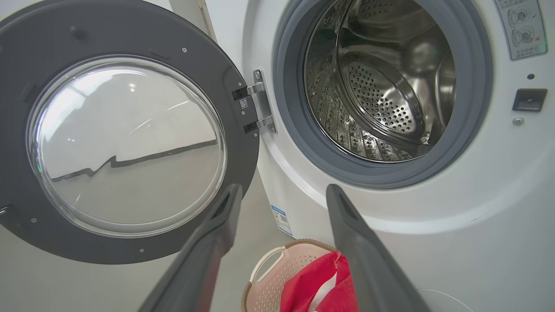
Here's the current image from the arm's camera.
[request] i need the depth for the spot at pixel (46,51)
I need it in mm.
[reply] It's 256 mm away.
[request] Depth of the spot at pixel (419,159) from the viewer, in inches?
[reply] That's 11.2 in.
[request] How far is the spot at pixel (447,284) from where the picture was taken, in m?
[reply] 0.320 m.
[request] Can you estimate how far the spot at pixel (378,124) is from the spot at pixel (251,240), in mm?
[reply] It comes to 530 mm.
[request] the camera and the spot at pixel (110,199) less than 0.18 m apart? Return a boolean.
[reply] false
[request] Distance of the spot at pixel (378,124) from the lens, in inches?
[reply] Roughly 23.2 in.
